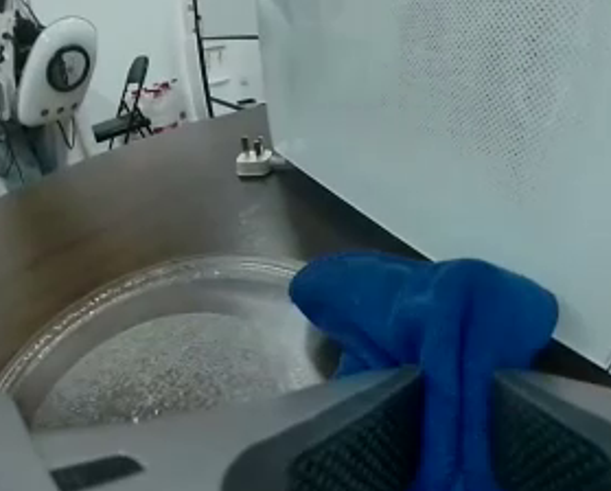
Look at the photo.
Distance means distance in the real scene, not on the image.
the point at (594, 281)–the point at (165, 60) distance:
322.2 cm
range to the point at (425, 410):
10.1 cm
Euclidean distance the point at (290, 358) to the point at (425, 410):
8.2 cm
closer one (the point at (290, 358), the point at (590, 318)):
the point at (590, 318)
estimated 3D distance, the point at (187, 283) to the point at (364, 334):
13.9 cm
